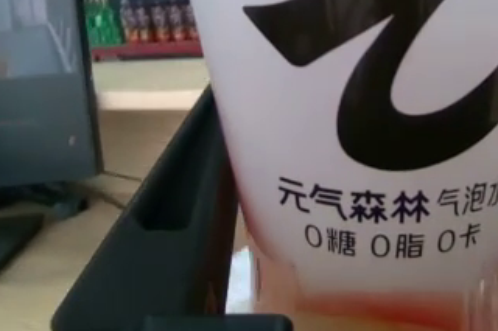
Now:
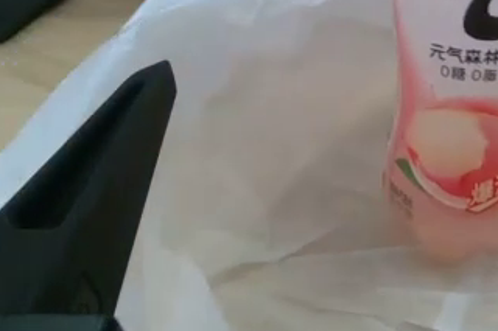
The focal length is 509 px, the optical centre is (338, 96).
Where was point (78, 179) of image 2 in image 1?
on the gripper
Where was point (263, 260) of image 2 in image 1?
out of view
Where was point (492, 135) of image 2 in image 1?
out of view
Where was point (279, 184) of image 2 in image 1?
out of view
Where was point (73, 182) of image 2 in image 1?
on the gripper
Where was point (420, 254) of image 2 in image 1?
out of view
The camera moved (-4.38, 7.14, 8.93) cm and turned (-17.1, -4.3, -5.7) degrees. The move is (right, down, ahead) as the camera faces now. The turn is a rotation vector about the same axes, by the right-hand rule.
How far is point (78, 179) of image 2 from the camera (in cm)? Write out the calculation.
Same point in image 1: it moves with the camera, so can't triangulate
Depth by eye ≈ 8.7 cm
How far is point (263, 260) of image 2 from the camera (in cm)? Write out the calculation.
Same point in image 1: out of view, so can't triangulate
Depth by eye ≈ 23.2 cm
